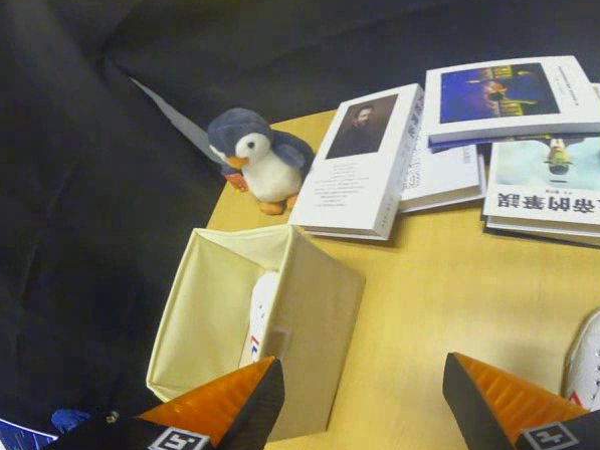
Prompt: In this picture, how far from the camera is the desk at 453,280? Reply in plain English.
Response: Its depth is about 37.1 cm.

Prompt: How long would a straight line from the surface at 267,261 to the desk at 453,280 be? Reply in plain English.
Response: ~26.4 cm

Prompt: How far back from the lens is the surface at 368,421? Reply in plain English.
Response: It's 34.5 cm away.

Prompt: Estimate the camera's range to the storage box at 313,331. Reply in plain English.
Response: I'd estimate 35.6 cm.

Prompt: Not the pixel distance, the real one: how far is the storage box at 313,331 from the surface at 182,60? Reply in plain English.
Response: It's about 89.5 cm.

